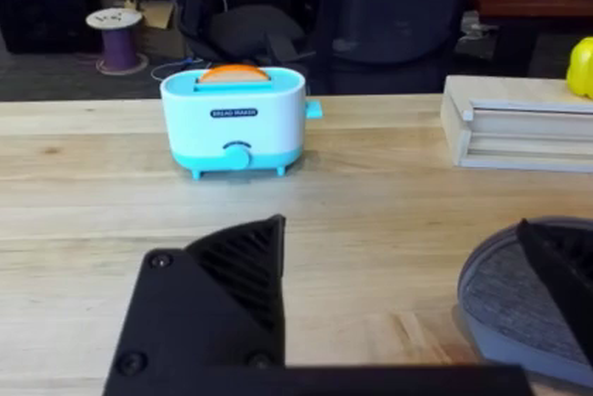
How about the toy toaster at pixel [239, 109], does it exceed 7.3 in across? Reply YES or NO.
NO

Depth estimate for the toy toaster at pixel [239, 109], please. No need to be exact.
Somewhere near 46 cm.

